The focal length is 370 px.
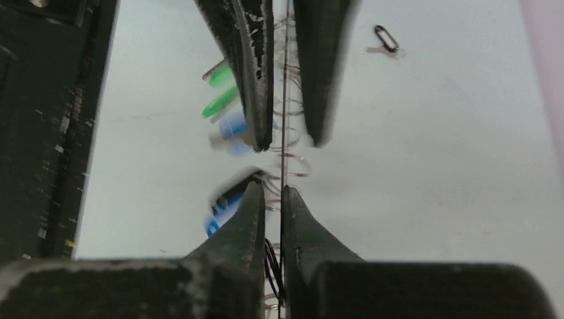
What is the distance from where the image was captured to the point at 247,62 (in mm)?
110

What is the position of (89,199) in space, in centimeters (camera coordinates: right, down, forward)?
(-17.8, 3.7, 33.9)

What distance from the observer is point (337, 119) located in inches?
18.60

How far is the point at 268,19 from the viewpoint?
0.104 meters

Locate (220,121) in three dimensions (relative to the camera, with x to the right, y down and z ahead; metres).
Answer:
(-0.068, -0.042, 0.409)

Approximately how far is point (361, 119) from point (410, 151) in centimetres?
8.4

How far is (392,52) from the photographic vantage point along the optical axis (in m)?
0.542

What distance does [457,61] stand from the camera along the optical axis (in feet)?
1.956

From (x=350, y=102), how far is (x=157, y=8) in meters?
0.262

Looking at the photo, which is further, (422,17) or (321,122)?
(422,17)

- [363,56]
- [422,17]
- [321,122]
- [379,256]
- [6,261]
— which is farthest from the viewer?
[422,17]

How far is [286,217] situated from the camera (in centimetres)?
10.8

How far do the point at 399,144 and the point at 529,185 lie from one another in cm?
25.0

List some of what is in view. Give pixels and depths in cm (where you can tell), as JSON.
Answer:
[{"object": "thin dark keyring", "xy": [285, 110]}, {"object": "black tag", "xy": [384, 39], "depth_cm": 54.3}]

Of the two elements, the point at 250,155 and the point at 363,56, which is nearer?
the point at 250,155

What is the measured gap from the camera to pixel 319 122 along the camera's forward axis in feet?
0.400

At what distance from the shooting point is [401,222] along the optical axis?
46.9 cm

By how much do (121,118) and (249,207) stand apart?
0.996 feet
